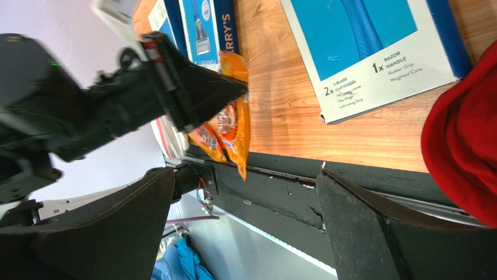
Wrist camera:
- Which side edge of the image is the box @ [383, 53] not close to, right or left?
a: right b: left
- b
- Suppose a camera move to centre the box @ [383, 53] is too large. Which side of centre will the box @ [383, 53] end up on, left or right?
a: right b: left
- b
